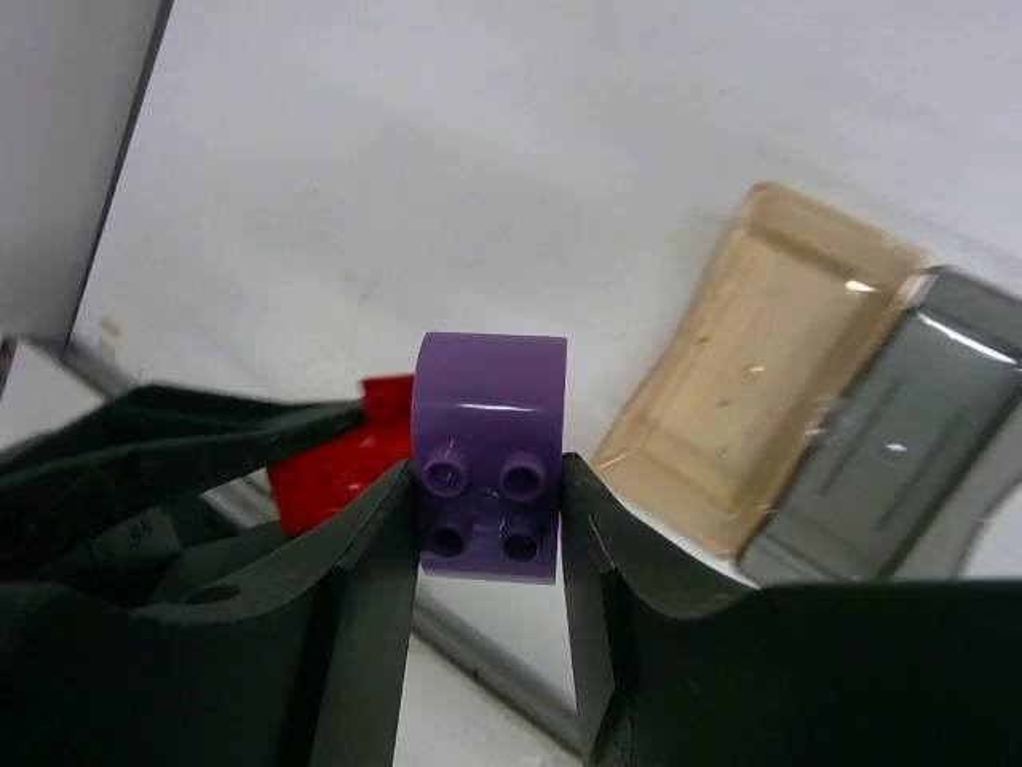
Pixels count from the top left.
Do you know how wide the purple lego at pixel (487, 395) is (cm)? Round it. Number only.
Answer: 3
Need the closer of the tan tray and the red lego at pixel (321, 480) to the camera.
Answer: red lego
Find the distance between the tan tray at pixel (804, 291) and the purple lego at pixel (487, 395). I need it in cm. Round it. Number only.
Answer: 27
